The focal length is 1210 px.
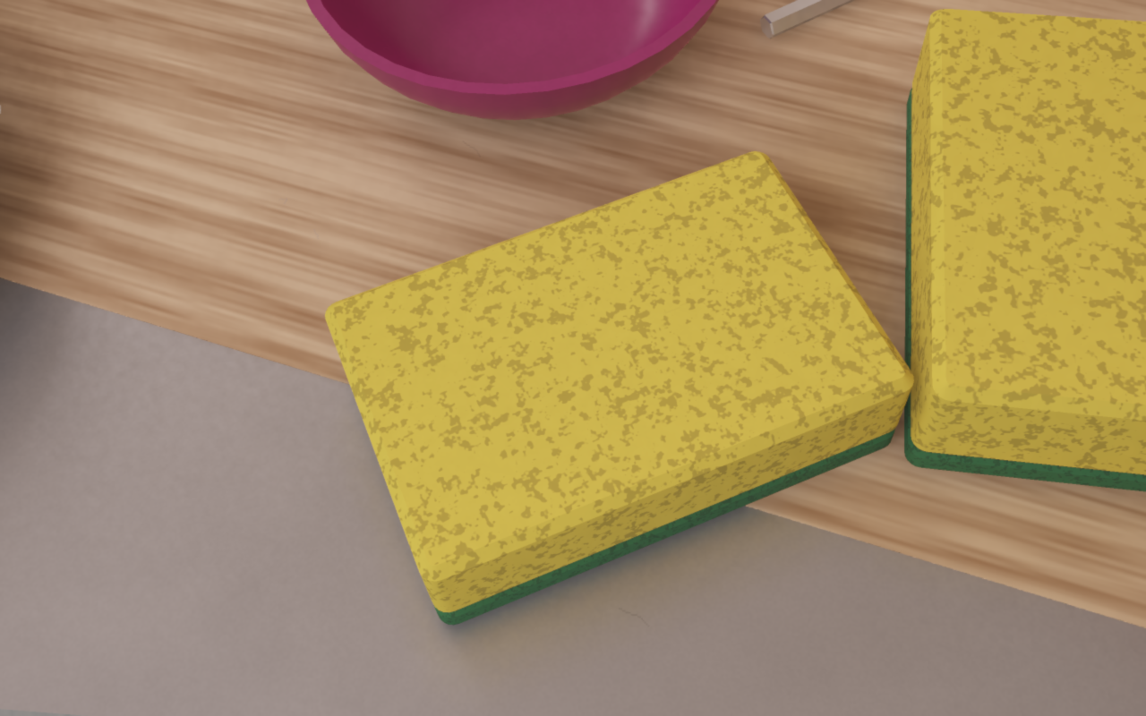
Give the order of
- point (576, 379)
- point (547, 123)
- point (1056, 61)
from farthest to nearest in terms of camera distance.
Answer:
point (547, 123), point (1056, 61), point (576, 379)

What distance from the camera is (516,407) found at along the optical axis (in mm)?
221

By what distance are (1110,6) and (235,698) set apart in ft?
0.85

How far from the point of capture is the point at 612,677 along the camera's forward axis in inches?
8.69

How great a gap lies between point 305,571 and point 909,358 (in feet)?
0.42

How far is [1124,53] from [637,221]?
0.357 ft

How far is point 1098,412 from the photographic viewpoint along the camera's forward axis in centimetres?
21.2

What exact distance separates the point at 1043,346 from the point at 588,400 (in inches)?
3.23

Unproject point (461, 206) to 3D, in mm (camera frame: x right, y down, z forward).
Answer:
(-26, -35, 278)

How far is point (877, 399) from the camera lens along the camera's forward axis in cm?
22.0

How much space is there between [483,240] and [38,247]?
10.2 centimetres

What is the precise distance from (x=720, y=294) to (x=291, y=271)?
0.10 meters

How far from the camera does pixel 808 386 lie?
0.722 ft

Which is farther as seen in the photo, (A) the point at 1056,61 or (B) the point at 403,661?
(A) the point at 1056,61

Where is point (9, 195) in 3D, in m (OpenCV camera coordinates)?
(-0.133, -0.038, 0.286)

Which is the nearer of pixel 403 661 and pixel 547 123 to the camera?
pixel 403 661

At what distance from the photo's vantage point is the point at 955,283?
0.23 m

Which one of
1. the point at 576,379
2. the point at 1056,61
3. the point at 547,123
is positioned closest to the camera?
the point at 576,379

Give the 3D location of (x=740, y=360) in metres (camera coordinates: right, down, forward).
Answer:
(0.031, 0.000, 0.224)

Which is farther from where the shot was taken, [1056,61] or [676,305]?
[1056,61]

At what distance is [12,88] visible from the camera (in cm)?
30.5

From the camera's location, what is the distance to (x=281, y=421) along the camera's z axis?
252 mm

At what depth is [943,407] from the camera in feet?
0.71
